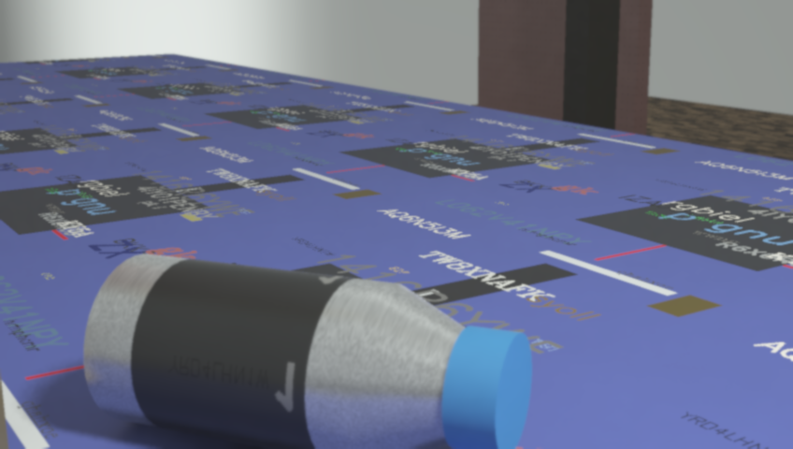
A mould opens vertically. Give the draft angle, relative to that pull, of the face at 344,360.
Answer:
27°
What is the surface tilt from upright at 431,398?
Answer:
7°
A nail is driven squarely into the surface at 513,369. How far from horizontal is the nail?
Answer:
0°
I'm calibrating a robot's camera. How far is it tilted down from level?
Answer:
14°
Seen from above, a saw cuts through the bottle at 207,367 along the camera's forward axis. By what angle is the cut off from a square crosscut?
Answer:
23°
